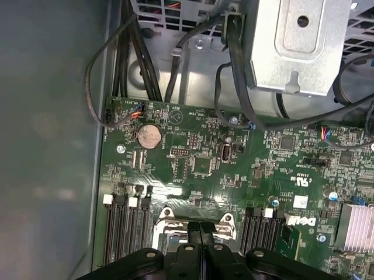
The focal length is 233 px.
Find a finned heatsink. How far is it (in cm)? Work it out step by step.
Pixel: (356, 228)
Endpoints: (354, 252), (355, 205)
Apparent span = √((355 − 354)² + (252 − 205)²) = 47 px
True span ≈ 4.5 cm
Depth = focal length × true span ÷ apparent span = 233 × 4.5 ÷ 47 = 22.3 cm
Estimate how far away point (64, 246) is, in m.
0.15
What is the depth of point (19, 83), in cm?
9.1
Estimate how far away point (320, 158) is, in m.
0.21
